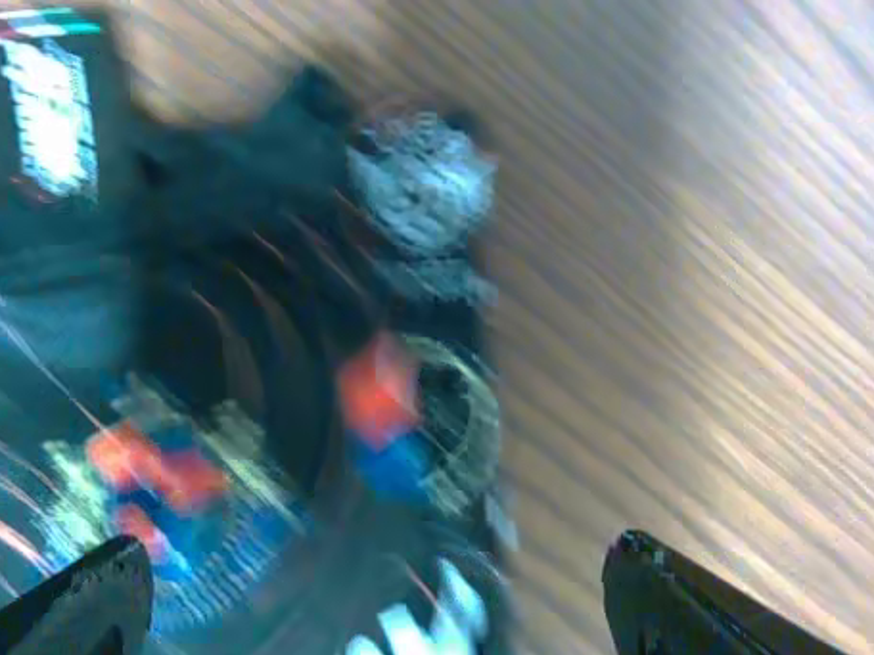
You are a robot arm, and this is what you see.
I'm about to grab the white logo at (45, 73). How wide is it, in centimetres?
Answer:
1.5 centimetres
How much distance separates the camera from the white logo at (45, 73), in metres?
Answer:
0.134 metres
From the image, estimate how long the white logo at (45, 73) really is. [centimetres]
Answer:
3.3 centimetres
